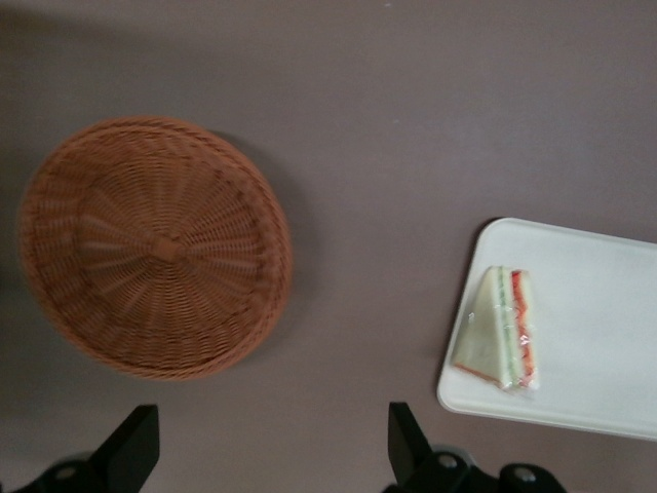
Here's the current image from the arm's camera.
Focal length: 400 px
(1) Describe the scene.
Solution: A round, woven brown basket sits empty on the left of a plain greyish surface. On the right, a white tray holds a wrapped, triangular sandwich with red and green filling. Two black gripper parts show at the bottom edge.
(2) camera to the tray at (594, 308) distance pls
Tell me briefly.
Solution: Estimated at 20.0 inches.
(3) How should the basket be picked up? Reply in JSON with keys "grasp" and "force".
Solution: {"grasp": "pinch the woven rim from above", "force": "gentle to moderate"}
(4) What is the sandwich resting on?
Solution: The white tray
